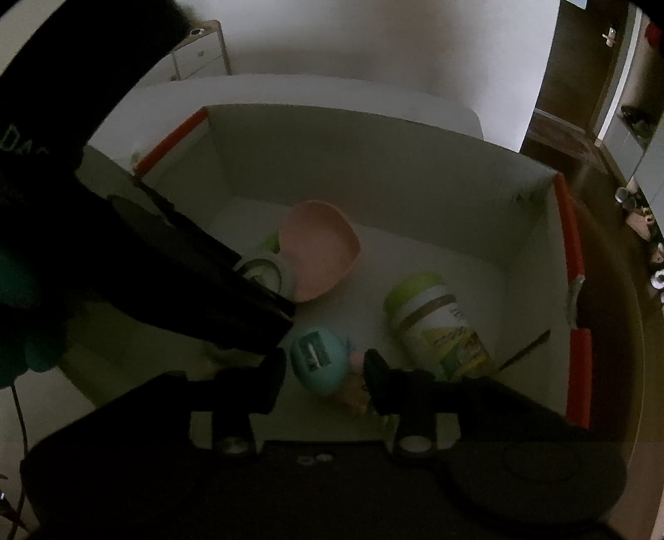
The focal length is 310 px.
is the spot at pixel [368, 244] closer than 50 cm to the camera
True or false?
true
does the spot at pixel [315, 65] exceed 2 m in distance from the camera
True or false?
false
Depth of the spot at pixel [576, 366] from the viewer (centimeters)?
Approximately 8.9 cm.
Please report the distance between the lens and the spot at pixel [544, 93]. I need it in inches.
Its depth is about 66.3 in.
